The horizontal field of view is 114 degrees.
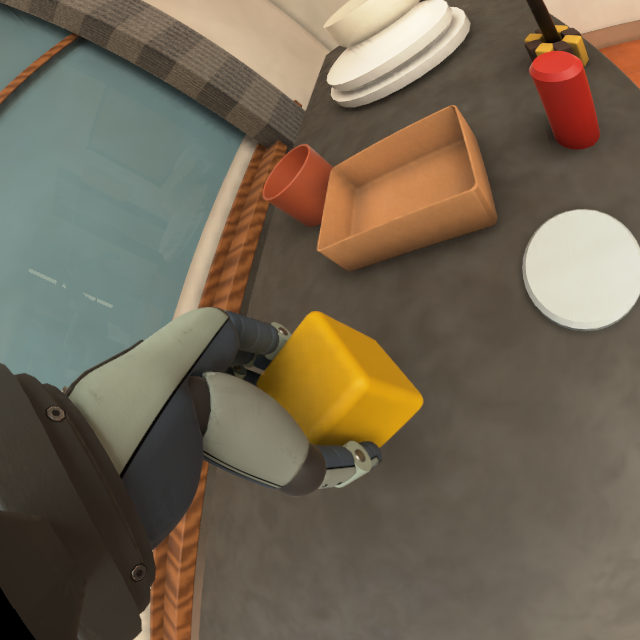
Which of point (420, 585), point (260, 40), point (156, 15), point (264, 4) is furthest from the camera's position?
point (264, 4)

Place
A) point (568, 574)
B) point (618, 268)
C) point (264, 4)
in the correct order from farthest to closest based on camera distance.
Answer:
point (264, 4) > point (618, 268) > point (568, 574)

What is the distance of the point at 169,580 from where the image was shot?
473 millimetres

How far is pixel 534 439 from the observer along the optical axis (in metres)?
0.190

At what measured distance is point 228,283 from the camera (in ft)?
2.291

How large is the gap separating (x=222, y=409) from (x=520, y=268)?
0.893 ft

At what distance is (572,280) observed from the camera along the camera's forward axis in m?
0.198

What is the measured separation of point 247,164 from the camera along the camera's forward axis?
2.949 ft

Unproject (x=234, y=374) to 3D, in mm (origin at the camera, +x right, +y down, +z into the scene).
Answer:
(-43, 28, 157)

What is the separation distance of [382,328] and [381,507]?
0.182m

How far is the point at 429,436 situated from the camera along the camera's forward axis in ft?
0.837

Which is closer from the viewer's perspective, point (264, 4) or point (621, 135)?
point (621, 135)

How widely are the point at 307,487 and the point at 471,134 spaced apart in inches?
15.10

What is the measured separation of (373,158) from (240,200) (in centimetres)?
53.0

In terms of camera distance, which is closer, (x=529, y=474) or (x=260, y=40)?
(x=529, y=474)

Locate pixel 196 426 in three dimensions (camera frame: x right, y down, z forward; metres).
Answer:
(-0.029, 0.025, 0.069)

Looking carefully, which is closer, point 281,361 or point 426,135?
point 281,361

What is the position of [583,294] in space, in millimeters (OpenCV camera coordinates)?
(202, -20, 188)

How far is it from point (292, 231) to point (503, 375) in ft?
1.431

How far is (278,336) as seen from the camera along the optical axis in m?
0.146

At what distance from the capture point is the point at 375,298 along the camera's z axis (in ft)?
1.182

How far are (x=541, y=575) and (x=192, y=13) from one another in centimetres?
168.0

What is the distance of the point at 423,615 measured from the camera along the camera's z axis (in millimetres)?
180
